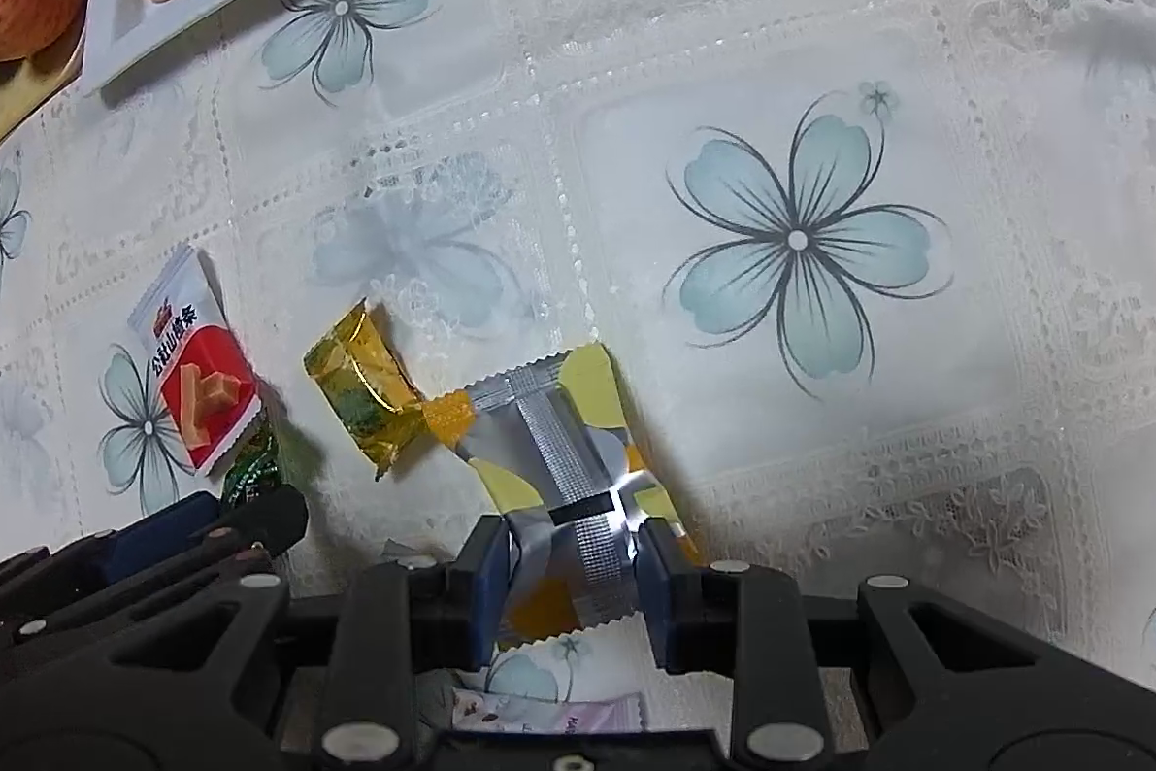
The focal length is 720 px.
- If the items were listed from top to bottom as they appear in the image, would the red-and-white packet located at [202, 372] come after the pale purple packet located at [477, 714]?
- no
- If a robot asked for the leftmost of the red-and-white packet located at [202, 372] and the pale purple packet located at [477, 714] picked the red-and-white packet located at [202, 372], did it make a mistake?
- no
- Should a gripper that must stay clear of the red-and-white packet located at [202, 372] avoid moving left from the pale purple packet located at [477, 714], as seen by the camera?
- yes
